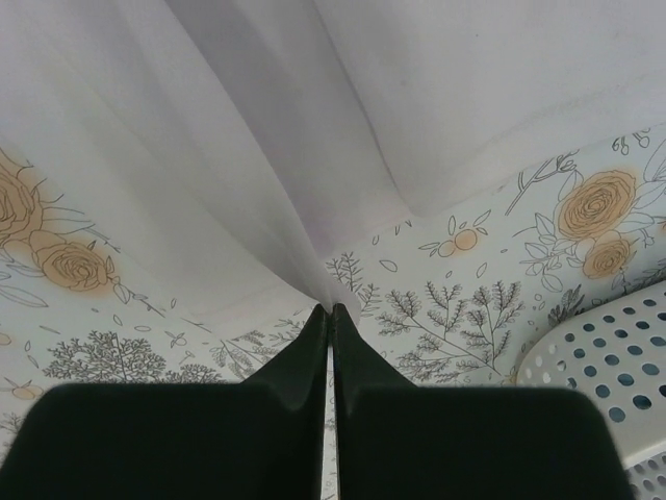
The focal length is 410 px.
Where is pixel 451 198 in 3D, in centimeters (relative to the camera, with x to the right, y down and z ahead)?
(5.2, -2.5, 18.1)

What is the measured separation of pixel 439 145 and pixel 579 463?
0.149 metres

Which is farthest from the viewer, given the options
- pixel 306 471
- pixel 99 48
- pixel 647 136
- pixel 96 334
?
pixel 96 334

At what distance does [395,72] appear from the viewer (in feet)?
0.473

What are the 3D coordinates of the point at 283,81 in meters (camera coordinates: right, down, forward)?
(-0.017, -0.060, 0.141)

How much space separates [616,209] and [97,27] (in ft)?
0.751

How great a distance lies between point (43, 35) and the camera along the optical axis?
0.401 ft

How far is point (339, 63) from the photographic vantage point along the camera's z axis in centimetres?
14.0

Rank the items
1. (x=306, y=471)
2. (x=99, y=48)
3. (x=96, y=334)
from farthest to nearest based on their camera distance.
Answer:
1. (x=96, y=334)
2. (x=99, y=48)
3. (x=306, y=471)

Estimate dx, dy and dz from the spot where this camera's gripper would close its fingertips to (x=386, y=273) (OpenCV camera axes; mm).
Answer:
(28, -10, 54)

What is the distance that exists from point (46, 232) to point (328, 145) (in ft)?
0.388

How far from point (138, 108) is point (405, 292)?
0.145 metres

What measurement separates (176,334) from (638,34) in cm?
23.5

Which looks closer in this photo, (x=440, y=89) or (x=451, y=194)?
(x=440, y=89)

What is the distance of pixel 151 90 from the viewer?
13.4 centimetres

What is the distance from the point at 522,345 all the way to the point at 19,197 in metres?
0.272

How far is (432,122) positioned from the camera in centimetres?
15.8

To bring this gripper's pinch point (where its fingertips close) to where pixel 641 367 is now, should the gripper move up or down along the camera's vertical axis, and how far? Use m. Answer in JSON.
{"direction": "down", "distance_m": 0.035}

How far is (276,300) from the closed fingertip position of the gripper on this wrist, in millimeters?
60

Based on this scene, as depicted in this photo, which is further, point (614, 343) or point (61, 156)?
point (614, 343)

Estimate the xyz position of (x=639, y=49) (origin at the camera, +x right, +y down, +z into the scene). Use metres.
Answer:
(0.115, -0.077, 0.152)

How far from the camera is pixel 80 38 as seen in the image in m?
0.123

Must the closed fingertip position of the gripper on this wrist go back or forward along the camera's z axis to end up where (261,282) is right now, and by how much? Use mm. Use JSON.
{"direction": "forward", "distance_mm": 45}

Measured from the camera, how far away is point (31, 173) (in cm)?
14.7

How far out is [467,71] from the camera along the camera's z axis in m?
0.148

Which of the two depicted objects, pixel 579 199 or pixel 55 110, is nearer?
pixel 55 110

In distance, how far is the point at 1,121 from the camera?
13.5cm
